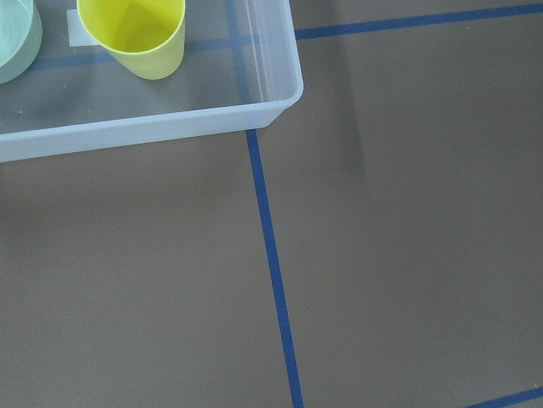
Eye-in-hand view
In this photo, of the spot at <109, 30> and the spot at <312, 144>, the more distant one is the spot at <312, 144>.
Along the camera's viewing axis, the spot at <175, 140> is 0.365 m out.
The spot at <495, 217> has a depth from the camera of 0.401 m.
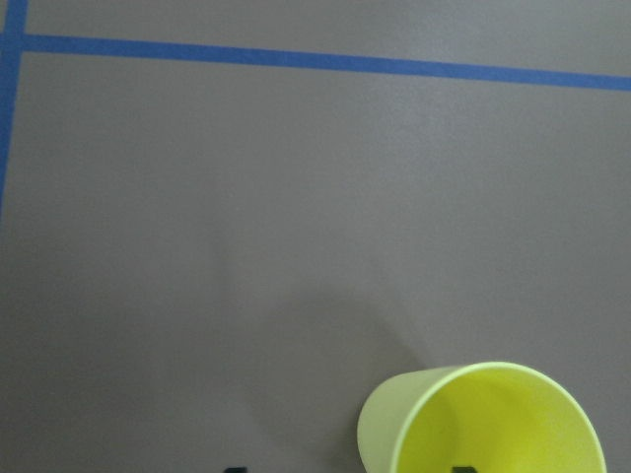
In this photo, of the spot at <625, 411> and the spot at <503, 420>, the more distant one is the spot at <625, 411>.
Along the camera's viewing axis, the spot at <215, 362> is 0.218 m out.
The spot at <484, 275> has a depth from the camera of 0.251 m.
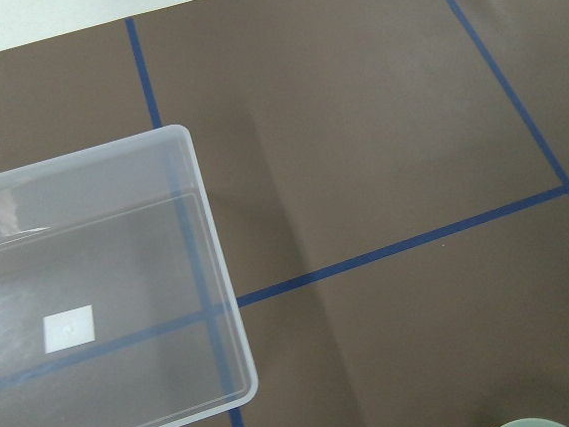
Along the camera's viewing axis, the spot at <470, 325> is 0.435 m out.
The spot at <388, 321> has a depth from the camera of 0.437 m.
